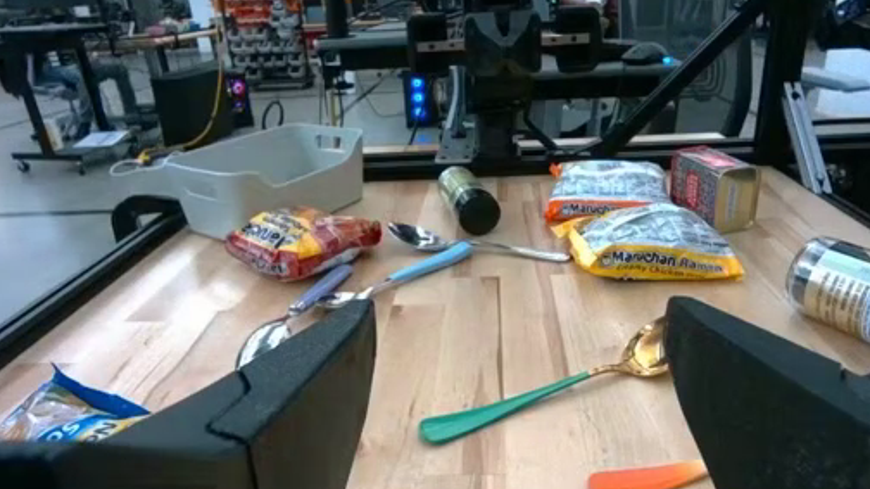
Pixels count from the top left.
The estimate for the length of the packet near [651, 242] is 13.0 cm.
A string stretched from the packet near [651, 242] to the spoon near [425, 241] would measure 21.0 cm.
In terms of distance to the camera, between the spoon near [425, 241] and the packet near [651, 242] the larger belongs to the spoon.
